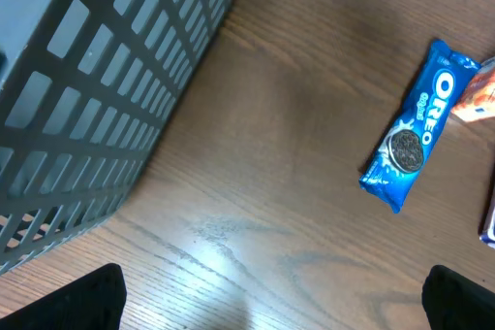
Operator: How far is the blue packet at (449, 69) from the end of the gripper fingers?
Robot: approx 357 millimeters
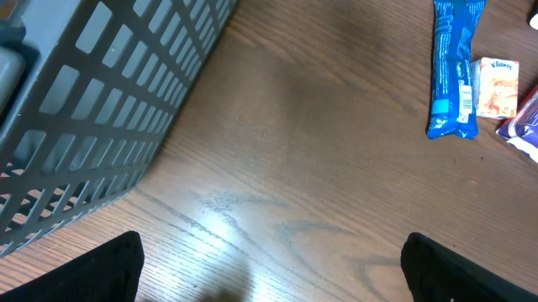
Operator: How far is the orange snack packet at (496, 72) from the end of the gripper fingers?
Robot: approx 414 millimeters
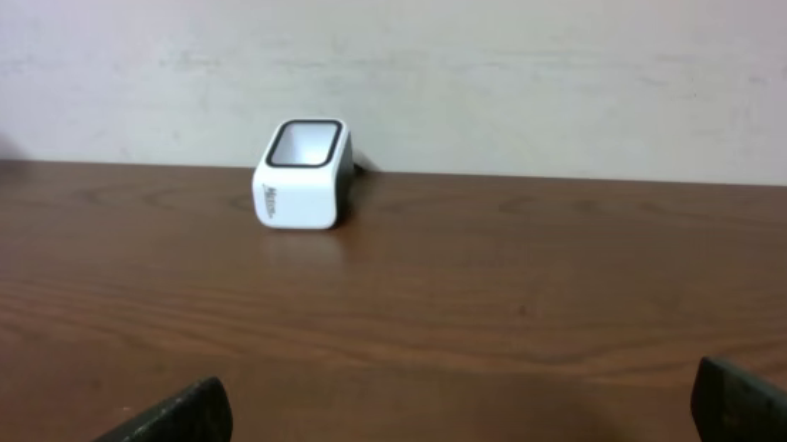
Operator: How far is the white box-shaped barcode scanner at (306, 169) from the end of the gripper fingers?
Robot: approx 410 millimeters
